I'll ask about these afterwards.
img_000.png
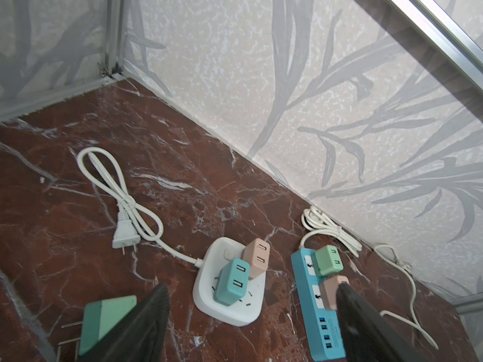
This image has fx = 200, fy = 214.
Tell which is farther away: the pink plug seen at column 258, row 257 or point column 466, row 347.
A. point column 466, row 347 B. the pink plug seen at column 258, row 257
A

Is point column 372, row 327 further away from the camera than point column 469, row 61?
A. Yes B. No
B

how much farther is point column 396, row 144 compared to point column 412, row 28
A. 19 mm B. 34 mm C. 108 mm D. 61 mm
C

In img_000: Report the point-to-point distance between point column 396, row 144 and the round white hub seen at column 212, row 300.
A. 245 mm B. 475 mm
B

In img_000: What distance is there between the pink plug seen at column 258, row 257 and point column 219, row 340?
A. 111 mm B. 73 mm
A

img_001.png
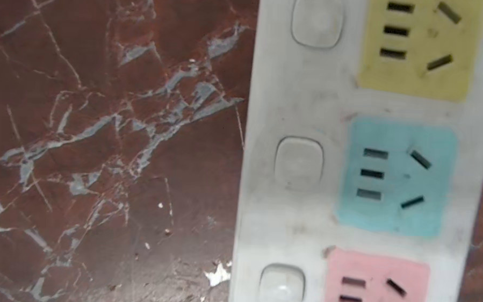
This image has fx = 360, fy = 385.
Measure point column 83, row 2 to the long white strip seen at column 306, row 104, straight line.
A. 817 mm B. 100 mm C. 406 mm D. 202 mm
B

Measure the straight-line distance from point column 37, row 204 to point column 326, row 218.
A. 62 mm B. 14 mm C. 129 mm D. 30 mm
C

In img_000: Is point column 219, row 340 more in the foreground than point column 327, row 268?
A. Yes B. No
A

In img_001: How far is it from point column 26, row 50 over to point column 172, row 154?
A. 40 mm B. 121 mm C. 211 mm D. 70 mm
D

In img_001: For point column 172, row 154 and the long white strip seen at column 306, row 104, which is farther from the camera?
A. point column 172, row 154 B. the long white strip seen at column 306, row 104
A

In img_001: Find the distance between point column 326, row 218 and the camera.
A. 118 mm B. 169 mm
A

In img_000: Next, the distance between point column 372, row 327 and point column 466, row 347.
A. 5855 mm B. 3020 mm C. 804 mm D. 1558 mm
C

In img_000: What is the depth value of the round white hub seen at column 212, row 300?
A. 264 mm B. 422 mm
A

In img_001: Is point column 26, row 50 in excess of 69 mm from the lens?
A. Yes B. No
A

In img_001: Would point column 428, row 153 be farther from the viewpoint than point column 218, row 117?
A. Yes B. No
B

